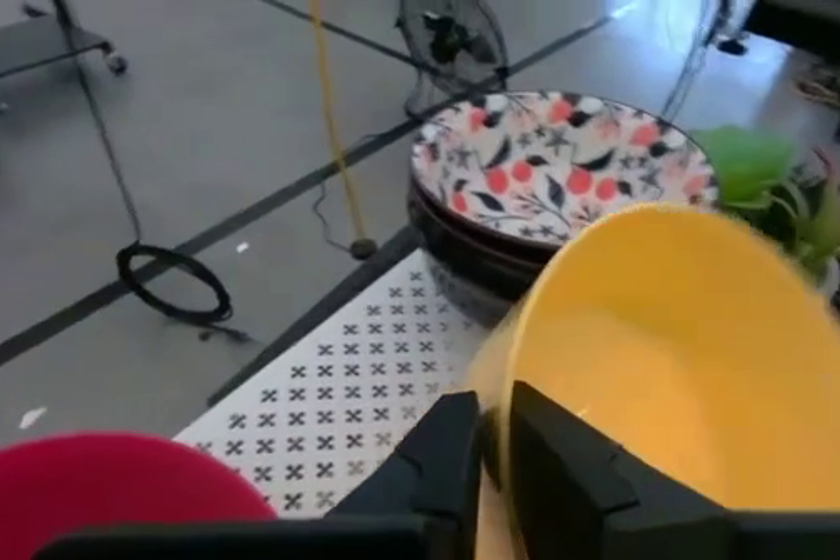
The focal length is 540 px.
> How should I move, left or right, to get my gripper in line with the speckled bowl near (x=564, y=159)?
right
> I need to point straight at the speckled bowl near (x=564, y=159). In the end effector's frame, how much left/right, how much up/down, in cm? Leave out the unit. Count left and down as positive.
(-5.2, -3.3)
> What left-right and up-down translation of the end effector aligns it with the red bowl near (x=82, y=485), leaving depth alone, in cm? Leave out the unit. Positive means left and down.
(10.4, 3.9)
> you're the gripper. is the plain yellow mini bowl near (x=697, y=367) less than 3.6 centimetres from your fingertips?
nope
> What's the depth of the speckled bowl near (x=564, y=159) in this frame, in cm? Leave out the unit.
26.1
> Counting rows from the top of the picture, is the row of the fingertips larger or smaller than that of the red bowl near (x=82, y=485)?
smaller
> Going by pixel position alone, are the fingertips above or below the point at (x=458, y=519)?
above
